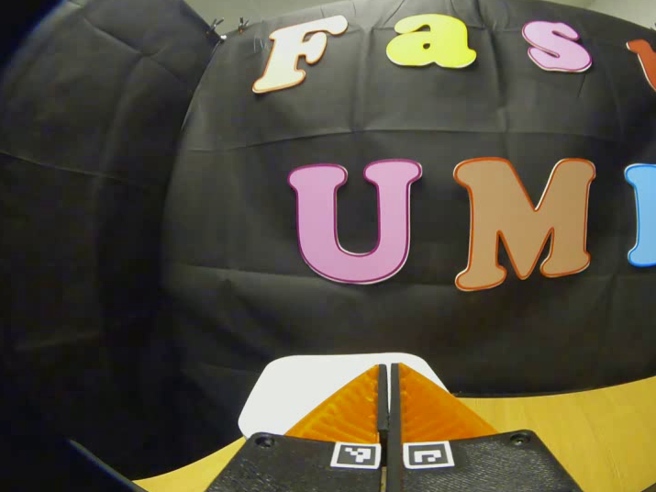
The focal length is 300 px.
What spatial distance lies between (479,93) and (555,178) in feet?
0.912

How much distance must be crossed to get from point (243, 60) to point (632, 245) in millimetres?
1267

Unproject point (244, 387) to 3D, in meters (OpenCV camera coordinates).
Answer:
(-0.277, 0.482, 0.761)

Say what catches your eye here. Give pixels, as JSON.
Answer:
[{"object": "lid", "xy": [292, 387]}]

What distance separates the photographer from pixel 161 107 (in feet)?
2.240

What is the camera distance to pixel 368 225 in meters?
0.620

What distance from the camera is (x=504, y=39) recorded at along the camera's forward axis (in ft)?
1.452

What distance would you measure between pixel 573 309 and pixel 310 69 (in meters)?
0.956

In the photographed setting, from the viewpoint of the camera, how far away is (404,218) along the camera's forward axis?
0.576 metres

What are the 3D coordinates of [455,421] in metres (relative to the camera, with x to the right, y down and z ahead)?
(0.043, 0.078, 0.084)

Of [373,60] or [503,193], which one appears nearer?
[503,193]

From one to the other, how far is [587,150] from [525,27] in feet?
1.390

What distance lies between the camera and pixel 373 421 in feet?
0.300

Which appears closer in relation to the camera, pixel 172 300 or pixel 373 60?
pixel 373 60

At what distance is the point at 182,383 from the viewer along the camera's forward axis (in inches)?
31.43

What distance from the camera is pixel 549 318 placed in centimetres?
48.2

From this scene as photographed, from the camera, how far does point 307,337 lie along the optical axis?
0.693 meters
